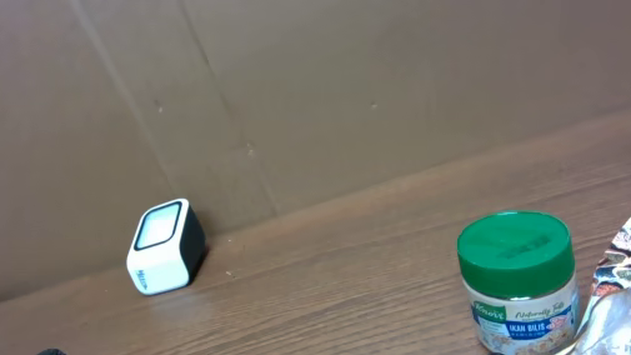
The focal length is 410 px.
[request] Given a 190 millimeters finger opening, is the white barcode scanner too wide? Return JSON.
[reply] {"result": false}
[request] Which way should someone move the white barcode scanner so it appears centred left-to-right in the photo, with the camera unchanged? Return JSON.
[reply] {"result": "right"}
